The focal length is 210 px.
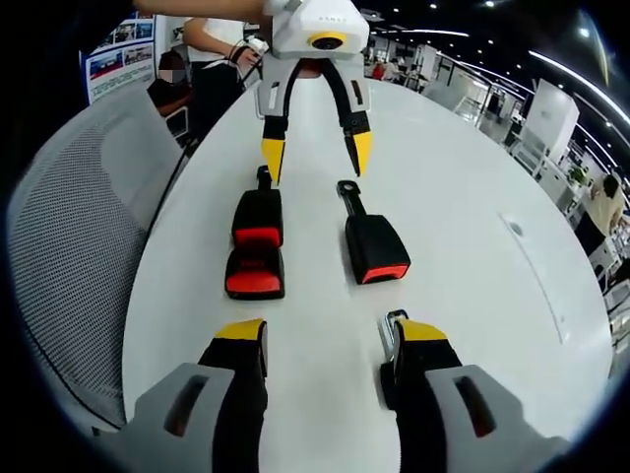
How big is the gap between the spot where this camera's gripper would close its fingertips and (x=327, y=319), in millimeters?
48

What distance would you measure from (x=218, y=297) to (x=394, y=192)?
0.893ft

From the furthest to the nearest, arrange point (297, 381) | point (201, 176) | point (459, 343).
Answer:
point (201, 176) → point (459, 343) → point (297, 381)

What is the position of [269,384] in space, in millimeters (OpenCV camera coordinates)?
(-42, 118, 130)

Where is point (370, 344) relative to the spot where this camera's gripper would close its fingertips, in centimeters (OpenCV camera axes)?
(3.7, 3.3, 3.4)

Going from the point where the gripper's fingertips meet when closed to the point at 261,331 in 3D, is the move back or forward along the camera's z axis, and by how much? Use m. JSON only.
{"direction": "back", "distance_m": 0.034}

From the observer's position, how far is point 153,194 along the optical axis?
25.0 centimetres

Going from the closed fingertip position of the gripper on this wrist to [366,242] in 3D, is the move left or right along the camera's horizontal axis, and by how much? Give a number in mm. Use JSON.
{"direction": "right", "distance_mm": 37}

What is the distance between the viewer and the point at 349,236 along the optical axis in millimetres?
210

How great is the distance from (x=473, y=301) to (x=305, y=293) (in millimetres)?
196

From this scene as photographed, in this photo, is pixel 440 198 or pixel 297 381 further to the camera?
pixel 440 198

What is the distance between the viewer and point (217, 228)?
226mm

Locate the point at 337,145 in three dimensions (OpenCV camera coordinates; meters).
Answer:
(0.029, -0.176, 0.386)

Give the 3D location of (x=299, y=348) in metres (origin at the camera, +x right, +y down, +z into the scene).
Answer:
(-0.019, 0.093, 0.153)

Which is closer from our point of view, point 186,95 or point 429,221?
point 429,221

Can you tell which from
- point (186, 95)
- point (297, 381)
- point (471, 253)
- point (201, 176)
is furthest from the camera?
point (186, 95)

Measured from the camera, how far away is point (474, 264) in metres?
0.226

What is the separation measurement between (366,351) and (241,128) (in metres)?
0.496

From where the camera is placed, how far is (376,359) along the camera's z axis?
15.1cm

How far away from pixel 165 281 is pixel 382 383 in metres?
0.231

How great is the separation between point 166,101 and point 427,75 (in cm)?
542.8

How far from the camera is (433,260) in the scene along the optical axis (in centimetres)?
22.4

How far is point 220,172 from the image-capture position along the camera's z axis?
0.982ft

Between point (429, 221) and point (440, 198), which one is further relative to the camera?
point (440, 198)

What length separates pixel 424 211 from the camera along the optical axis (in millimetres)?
281

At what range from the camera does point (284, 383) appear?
0.132 metres

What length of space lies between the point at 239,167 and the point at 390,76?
5.106 m
